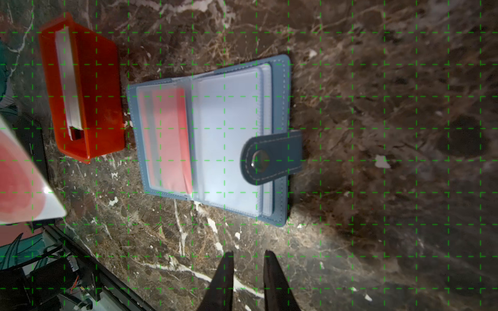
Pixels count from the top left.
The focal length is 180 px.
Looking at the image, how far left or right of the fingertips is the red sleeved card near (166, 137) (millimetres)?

70 to the left

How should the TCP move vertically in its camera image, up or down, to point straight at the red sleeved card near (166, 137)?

up

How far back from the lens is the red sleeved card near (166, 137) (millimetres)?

158

